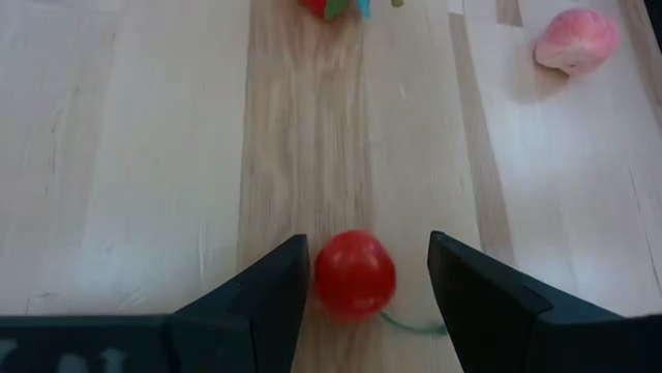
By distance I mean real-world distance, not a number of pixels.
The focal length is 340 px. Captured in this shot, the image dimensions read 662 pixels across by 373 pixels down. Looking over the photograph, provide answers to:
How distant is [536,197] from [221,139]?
129 mm

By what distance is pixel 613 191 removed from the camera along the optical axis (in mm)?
155

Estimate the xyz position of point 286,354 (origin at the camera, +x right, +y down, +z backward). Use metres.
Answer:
(-0.012, 0.040, -0.080)

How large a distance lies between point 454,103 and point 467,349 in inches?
3.97

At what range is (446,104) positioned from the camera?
0.468 ft

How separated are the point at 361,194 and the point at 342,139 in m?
0.022

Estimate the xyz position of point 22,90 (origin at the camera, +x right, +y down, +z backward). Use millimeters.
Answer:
(-96, -30, -102)

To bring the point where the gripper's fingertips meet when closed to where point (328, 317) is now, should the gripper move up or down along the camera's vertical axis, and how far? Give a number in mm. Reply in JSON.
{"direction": "down", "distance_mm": 22}

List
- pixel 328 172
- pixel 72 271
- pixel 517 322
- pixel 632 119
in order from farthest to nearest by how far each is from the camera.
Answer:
pixel 632 119 → pixel 328 172 → pixel 72 271 → pixel 517 322

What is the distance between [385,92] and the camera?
136mm

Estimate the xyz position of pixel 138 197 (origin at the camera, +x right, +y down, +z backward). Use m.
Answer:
(-0.060, 0.002, -0.102)

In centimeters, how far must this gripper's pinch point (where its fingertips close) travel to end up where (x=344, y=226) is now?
1.2

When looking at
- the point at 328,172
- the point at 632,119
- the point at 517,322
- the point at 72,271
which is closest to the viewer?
the point at 517,322

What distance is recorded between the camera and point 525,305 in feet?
0.198

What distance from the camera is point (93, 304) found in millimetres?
92

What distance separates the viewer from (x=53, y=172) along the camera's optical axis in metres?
0.098

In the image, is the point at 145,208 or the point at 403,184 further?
the point at 403,184

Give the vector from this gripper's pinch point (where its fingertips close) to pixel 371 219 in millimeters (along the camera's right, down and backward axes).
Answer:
(3, -9, -11)

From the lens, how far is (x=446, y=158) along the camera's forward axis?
13.5cm

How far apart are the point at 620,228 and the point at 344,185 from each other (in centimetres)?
13.0

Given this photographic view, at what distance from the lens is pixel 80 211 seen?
97 mm

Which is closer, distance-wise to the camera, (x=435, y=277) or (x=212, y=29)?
(x=435, y=277)

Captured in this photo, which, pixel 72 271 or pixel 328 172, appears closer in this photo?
pixel 72 271

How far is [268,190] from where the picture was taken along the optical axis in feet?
0.372

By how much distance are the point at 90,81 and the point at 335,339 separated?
115mm

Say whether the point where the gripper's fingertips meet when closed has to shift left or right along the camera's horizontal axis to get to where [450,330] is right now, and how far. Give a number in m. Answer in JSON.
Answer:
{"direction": "right", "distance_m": 0.021}
